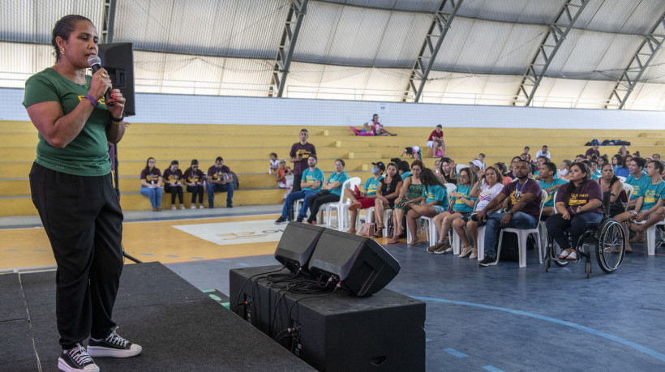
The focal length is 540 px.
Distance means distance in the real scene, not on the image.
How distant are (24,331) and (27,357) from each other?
0.40 m

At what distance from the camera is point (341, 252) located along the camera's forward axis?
2496mm

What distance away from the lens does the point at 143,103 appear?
39.8 feet

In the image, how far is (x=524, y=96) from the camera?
56.4 feet

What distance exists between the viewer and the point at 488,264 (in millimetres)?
5066

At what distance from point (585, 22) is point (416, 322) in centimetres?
1669

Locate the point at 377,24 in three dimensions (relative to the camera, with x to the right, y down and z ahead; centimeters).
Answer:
(122, -436, 1466)

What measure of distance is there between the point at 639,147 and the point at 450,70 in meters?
5.76

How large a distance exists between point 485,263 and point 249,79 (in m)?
10.6

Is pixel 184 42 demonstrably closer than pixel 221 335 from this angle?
No

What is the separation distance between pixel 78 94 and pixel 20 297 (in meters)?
1.77

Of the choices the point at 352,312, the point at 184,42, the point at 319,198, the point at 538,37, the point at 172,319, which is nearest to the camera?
the point at 352,312

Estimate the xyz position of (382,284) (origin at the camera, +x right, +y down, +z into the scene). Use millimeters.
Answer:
(229, 455, 2492)

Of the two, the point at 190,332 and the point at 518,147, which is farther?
the point at 518,147

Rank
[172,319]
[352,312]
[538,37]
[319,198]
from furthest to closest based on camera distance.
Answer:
1. [538,37]
2. [319,198]
3. [172,319]
4. [352,312]

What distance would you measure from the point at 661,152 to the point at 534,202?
12.8 meters

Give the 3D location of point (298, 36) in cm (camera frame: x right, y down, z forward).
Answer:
(-89, -386, 1394)

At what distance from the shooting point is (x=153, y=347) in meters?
2.26

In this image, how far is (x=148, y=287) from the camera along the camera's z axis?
3332mm

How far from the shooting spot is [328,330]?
2.14 meters

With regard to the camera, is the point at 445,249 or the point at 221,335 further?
the point at 445,249

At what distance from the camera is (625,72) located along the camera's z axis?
59.1 feet

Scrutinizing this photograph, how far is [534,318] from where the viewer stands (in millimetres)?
3326
